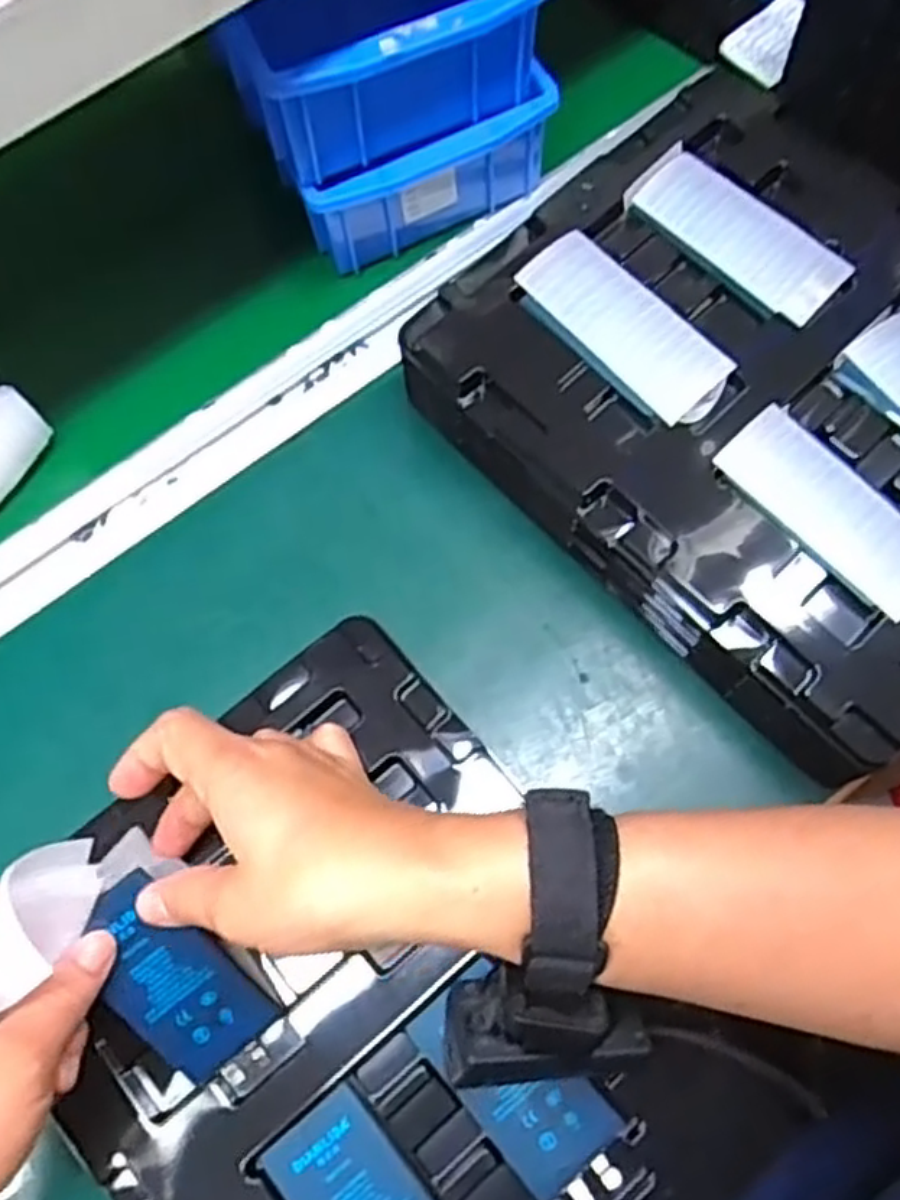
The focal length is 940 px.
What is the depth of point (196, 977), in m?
0.359
